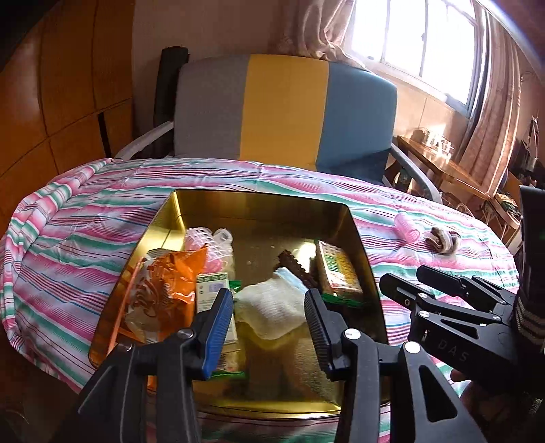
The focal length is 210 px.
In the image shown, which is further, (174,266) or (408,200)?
(408,200)

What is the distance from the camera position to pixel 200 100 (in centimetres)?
83.5

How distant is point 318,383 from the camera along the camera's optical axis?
17.1cm

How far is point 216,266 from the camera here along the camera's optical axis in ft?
0.765

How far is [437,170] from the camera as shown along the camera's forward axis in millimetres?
702

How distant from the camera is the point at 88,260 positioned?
9.88 inches

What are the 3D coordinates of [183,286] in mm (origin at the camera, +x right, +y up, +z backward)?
(-75, -43, -174)

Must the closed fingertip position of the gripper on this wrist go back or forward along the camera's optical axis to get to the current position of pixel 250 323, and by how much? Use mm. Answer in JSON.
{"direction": "forward", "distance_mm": 46}

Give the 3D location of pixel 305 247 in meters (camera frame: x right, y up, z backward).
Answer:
(0.054, -0.013, -0.303)

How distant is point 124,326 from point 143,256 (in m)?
0.096

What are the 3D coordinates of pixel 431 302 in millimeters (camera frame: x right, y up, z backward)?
(103, -40, -98)

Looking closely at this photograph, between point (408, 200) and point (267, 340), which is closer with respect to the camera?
point (267, 340)

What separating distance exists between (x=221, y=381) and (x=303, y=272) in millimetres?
149

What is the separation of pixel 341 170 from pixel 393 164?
53.1cm

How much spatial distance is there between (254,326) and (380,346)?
0.406 feet

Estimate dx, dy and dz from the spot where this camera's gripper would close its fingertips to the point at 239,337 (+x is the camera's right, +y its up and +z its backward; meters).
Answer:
(-0.030, -0.070, -0.073)

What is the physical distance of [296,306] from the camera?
179 millimetres

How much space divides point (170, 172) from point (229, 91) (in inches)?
25.67

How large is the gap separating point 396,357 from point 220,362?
0.488 ft

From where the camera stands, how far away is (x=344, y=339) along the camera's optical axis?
0.072 meters

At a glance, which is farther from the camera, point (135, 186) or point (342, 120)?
point (342, 120)

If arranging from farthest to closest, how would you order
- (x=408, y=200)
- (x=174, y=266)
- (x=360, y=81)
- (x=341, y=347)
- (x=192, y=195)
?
(x=360, y=81) → (x=408, y=200) → (x=192, y=195) → (x=174, y=266) → (x=341, y=347)

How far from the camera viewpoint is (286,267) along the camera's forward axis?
0.246 metres

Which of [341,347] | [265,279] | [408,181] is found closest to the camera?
[341,347]

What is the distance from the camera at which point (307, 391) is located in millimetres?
165

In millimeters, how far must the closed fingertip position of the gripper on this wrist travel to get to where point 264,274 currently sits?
132

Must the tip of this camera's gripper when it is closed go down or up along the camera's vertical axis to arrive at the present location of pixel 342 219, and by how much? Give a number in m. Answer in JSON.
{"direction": "up", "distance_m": 0.064}
